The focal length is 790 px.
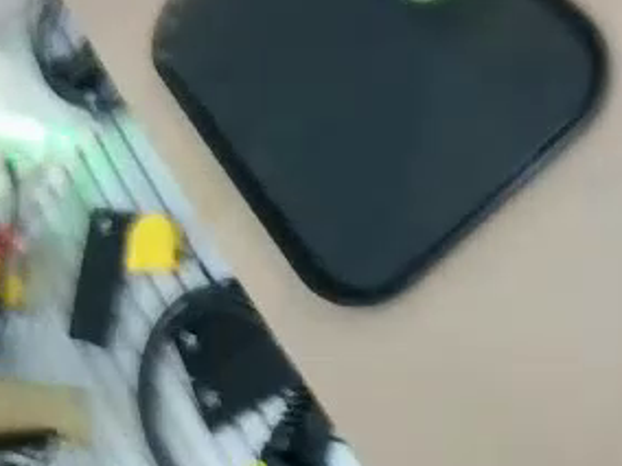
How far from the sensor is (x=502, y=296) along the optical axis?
490mm

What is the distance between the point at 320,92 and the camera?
22.94 inches

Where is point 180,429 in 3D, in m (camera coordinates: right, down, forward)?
(-0.134, 0.195, 0.779)

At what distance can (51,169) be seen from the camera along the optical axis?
92.2 cm

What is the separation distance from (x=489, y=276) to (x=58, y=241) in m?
0.585

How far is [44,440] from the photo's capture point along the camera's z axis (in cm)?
75.0

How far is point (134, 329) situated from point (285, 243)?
0.335 meters

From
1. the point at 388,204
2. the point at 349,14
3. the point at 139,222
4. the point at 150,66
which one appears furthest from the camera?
the point at 139,222

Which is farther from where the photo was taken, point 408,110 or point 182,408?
point 182,408

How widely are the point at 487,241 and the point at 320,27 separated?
0.216 m

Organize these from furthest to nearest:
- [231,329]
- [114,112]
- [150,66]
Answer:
[114,112] → [231,329] → [150,66]

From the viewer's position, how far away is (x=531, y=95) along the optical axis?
1.638 feet

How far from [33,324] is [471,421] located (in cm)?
60.8

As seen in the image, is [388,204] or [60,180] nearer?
[388,204]

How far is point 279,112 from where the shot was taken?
1.963 ft

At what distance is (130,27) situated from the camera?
0.707 meters

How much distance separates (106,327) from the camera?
83.5 cm

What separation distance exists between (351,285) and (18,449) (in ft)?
1.311

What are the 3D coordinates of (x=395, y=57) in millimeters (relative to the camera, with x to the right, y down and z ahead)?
(58, -125, 556)

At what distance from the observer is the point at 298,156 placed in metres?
0.581

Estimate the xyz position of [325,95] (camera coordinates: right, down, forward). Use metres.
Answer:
(0.009, -0.102, 0.581)

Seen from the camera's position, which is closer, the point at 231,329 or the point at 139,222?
the point at 231,329

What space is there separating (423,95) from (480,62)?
0.045 meters
